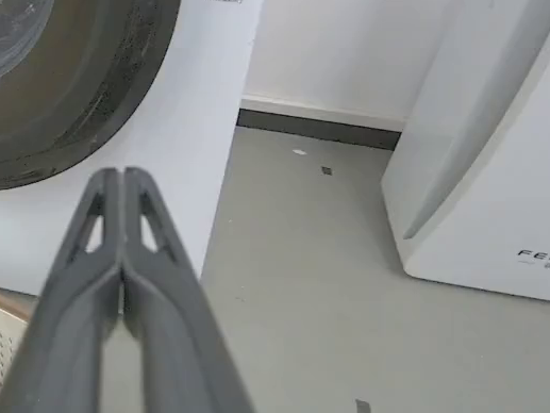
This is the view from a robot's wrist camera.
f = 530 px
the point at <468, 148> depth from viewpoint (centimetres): 73.7
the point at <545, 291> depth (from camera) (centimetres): 86.4
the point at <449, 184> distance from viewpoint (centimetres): 78.1
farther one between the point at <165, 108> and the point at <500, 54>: point at <500, 54>
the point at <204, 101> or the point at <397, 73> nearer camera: point at <204, 101>
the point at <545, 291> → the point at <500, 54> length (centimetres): 36.8
